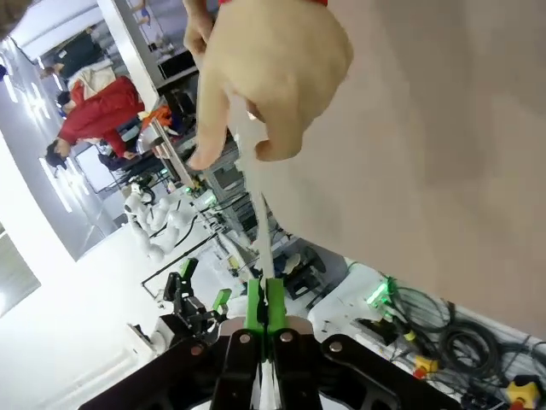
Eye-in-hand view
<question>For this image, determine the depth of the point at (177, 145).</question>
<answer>~215 cm.</answer>
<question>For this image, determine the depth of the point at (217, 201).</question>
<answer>~238 cm.</answer>
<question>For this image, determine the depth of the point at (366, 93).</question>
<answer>~36 cm.</answer>
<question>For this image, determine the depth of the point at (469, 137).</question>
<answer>~27 cm.</answer>
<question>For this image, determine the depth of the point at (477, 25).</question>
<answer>~19 cm.</answer>
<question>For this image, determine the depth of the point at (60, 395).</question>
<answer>~274 cm.</answer>
